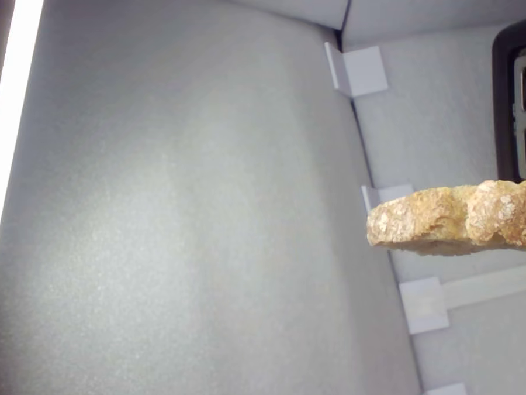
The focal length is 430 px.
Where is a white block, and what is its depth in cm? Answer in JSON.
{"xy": [422, 299], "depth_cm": 69.0}
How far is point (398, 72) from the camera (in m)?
0.754
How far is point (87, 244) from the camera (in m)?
0.377
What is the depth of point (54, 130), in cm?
38.8
